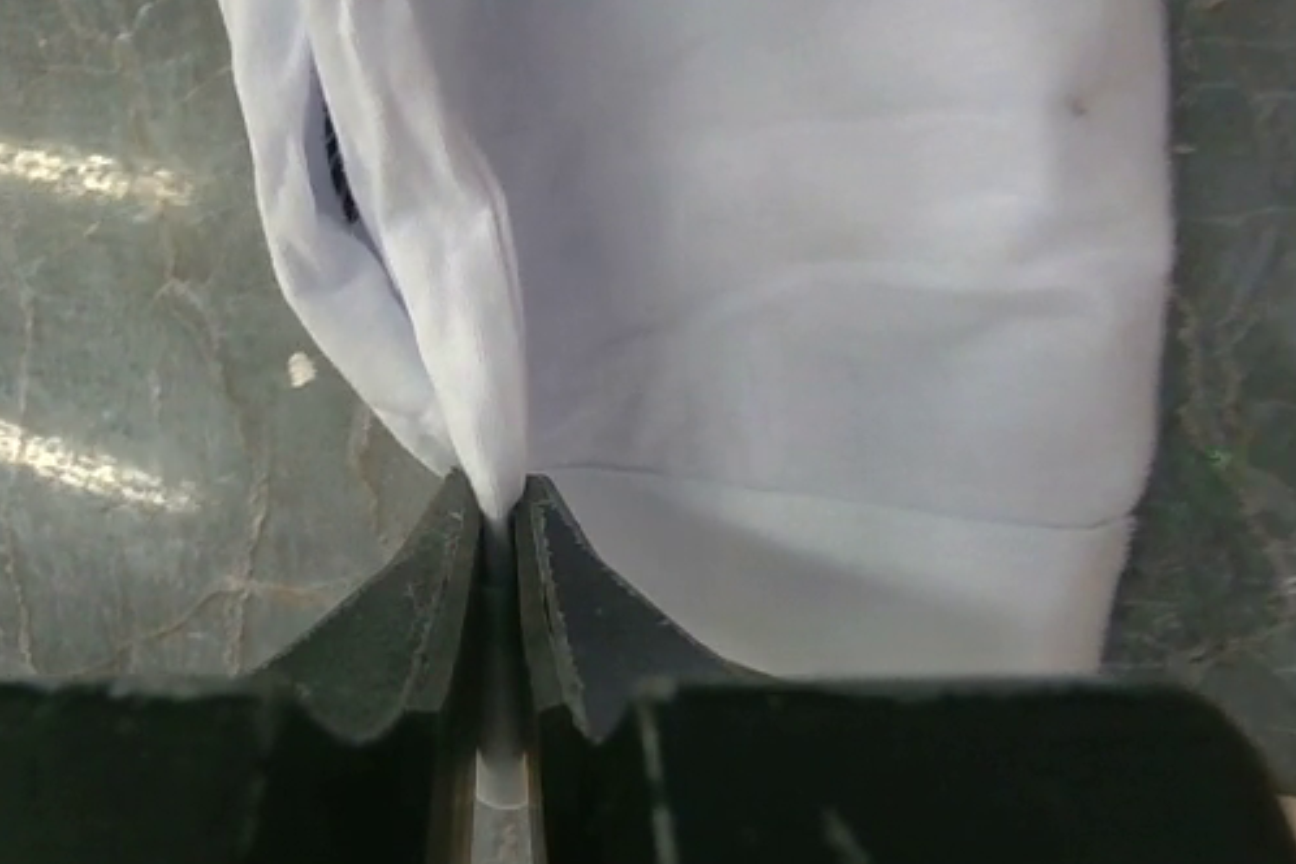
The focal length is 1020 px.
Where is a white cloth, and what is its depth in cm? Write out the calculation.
Location: (735, 61)
Opposite edges: (264, 205), (1167, 205)
Size in pixels = 1167 - 264 = 903 px
Physical size ≈ 13.1 cm
Distance = focal length · physical size / size in pixels = 1020 · 13.1 / 903 = 14.8 cm
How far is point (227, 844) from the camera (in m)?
0.04
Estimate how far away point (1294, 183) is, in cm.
14.1
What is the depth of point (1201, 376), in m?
0.15
